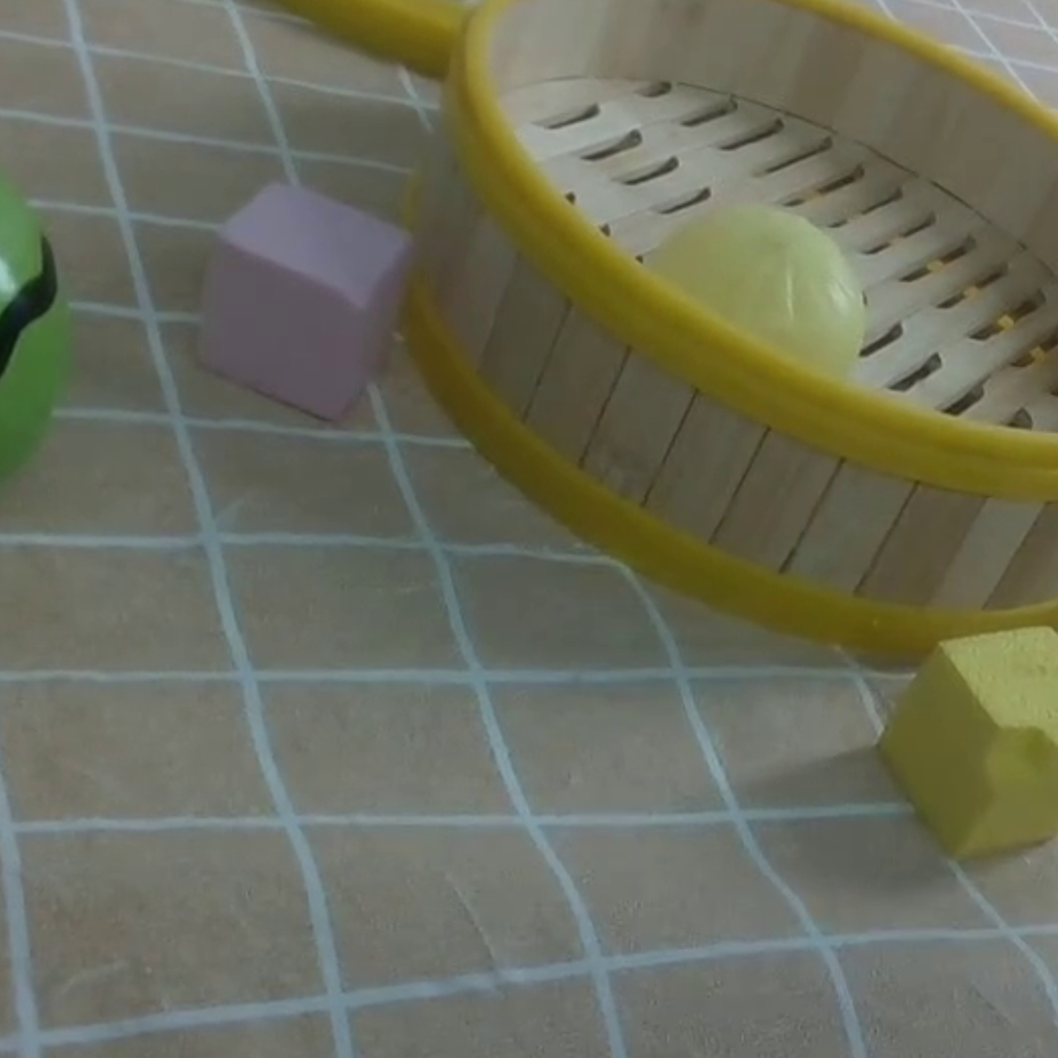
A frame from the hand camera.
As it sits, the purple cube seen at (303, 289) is 3.5 centimeters tall.
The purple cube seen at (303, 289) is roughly 4.2 centimeters across.
